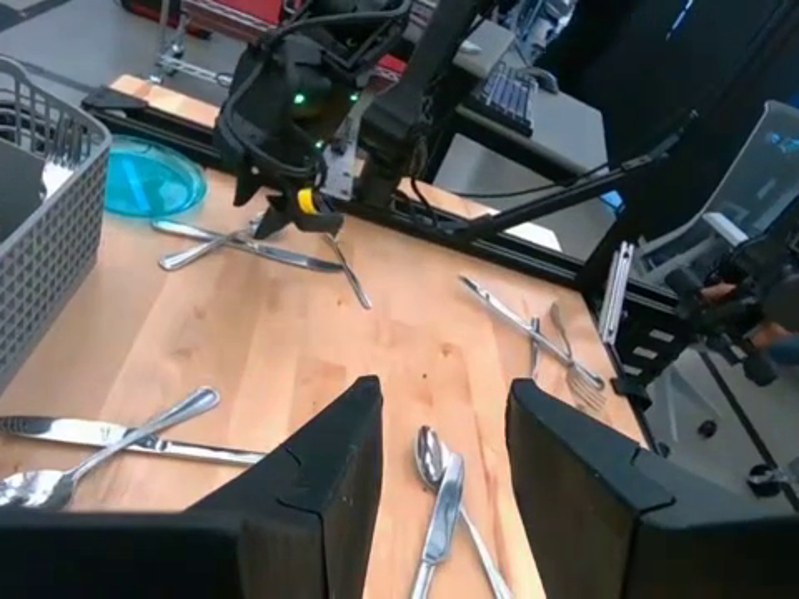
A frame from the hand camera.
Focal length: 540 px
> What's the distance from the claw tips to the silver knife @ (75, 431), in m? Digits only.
0.370
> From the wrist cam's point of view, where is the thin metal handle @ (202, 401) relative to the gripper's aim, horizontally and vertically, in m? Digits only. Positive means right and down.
(-0.177, +0.170)
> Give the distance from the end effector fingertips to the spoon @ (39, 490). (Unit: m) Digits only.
0.337
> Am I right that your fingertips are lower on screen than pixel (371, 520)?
no
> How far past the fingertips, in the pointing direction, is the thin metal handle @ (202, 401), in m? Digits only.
0.291
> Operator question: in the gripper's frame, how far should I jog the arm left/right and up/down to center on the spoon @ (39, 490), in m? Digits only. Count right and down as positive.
(-0.236, +0.165)
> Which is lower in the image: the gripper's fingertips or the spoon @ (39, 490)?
the spoon @ (39, 490)
